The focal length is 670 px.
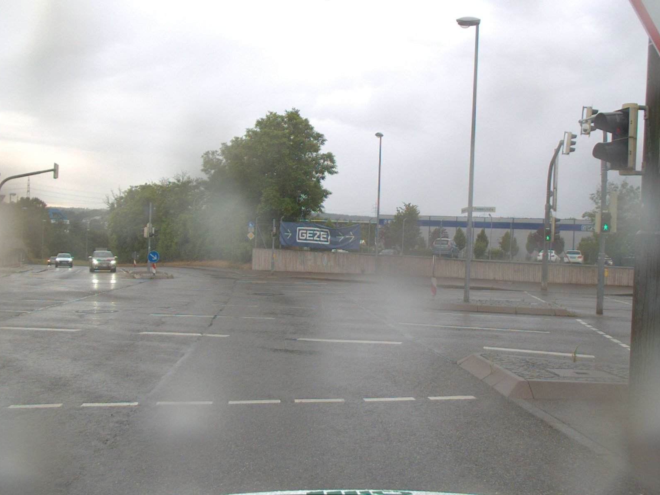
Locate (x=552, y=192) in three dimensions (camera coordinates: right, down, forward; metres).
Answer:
(10.42, -2.48, 31.32)

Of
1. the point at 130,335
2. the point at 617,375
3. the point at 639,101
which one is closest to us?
the point at 639,101

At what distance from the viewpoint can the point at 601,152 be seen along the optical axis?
247 inches

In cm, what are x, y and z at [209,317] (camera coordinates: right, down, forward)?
(-269, 150, 1485)

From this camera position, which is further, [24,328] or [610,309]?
[610,309]

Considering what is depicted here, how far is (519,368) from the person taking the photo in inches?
314

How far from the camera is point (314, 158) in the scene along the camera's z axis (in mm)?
49981

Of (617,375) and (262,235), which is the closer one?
(617,375)

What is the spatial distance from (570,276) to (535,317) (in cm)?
1844

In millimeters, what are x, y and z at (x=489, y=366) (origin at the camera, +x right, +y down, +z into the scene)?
(1966, 1407, 8255)

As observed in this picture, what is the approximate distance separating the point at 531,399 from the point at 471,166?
13.5m

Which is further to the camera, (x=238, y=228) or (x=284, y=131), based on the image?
(x=238, y=228)

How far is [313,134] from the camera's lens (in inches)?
1974

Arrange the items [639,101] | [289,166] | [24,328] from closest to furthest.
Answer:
[639,101]
[24,328]
[289,166]

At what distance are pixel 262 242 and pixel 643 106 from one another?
141ft

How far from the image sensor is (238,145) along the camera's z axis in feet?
189

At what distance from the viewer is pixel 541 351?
10.6 meters

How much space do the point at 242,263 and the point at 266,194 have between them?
7.85m

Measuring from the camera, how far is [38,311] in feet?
54.2

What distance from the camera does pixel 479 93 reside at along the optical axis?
19770 millimetres

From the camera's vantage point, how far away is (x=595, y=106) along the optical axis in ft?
20.8

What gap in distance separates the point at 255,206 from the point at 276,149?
19.4 feet

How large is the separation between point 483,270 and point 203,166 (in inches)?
1202
